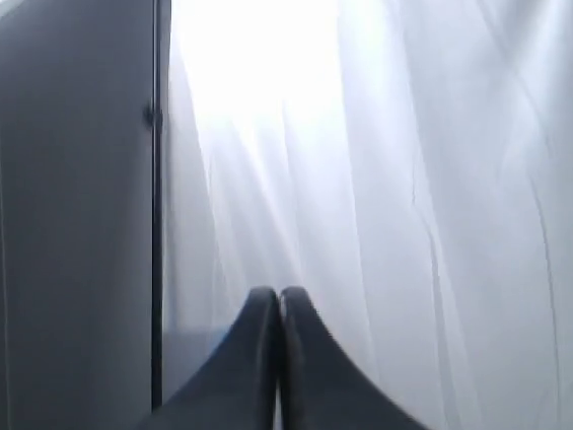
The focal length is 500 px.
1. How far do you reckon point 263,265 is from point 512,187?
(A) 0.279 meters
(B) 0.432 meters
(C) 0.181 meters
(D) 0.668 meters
(B) 0.432 meters
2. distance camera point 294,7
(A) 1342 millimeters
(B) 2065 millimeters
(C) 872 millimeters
(C) 872 millimeters
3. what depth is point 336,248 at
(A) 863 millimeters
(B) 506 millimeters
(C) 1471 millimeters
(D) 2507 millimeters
(A) 863 millimeters
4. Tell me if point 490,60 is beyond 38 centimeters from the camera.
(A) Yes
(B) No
(A) Yes
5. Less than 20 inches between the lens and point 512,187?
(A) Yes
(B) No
(B) No
